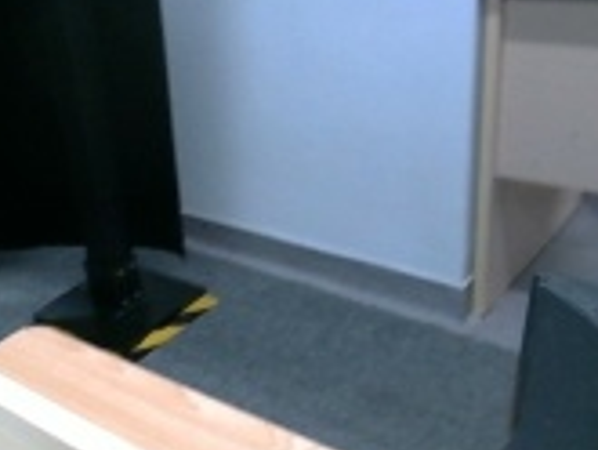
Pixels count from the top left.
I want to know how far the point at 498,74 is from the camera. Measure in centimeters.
Its depth is about 151.1 centimeters.
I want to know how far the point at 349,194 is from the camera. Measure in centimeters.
Its depth is about 178.4 centimeters.
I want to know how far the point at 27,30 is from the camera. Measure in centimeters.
Its depth is about 160.6 centimeters.
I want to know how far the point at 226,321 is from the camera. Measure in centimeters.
Its depth is about 177.4 centimeters.
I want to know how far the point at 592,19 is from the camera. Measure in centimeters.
Its depth is about 138.1 centimeters.
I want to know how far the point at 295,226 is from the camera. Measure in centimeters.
Its depth is about 191.3 centimeters.
